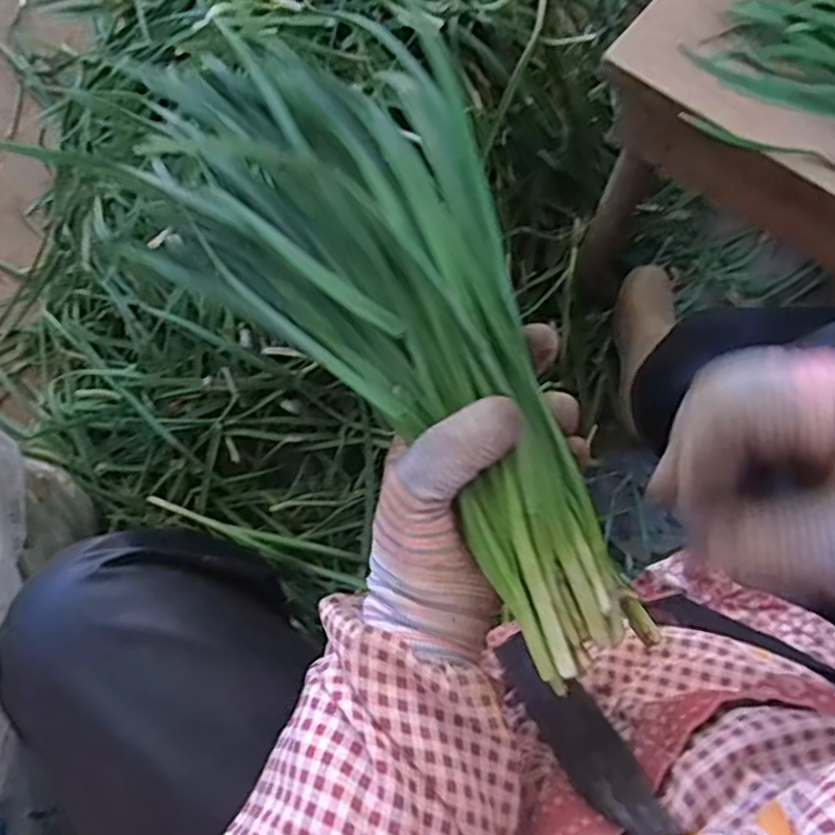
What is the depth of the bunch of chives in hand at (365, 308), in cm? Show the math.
Edges: (340, 12), (576, 675)
True size ≈ 32.4 cm
Apparent size = √((576 - 340)² + (675 - 12)²) = 704 px
Focal length ≈ 690 px
Depth = focal length · true size / apparent size = 690 · 32.4 / 704 = 31.8 cm
